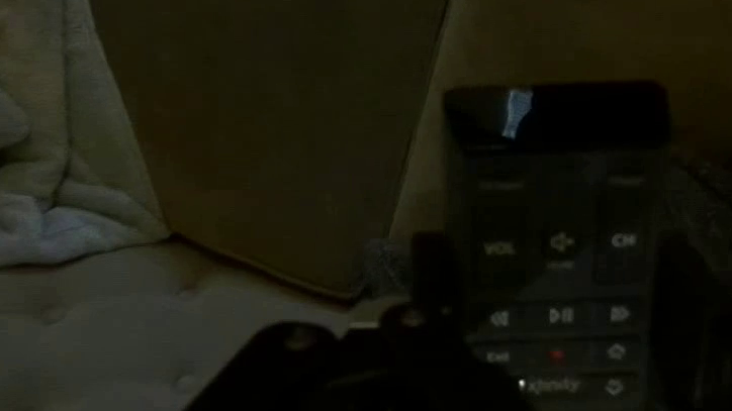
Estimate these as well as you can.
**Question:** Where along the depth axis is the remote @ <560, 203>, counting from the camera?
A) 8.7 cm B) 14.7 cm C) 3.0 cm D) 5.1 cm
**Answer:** B

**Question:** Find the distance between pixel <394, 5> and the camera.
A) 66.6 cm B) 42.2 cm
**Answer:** A

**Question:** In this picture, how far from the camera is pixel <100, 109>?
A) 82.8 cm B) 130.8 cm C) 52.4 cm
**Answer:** A

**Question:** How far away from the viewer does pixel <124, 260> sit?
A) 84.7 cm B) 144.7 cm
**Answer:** A

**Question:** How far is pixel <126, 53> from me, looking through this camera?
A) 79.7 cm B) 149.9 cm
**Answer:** A

